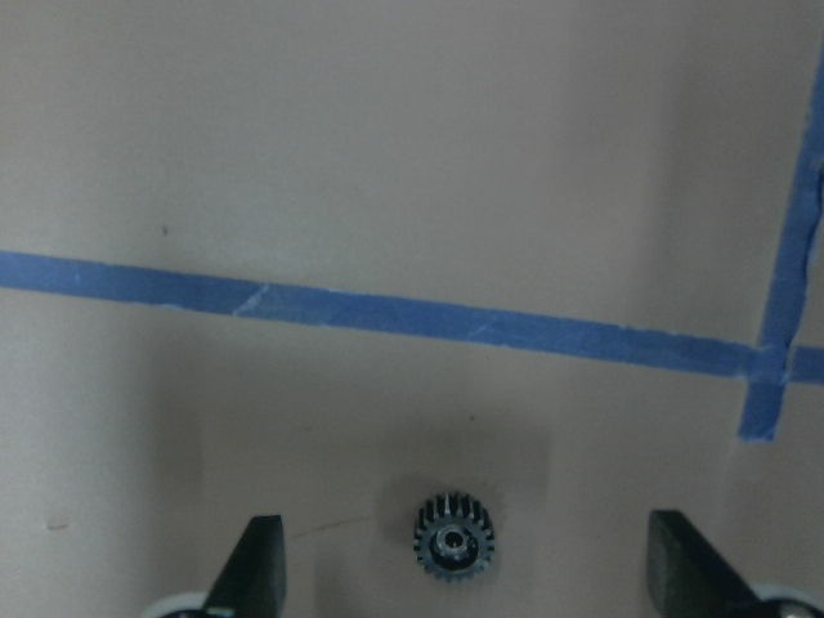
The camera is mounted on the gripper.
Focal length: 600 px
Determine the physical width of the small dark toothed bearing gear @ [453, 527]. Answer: 2.1 cm wide.
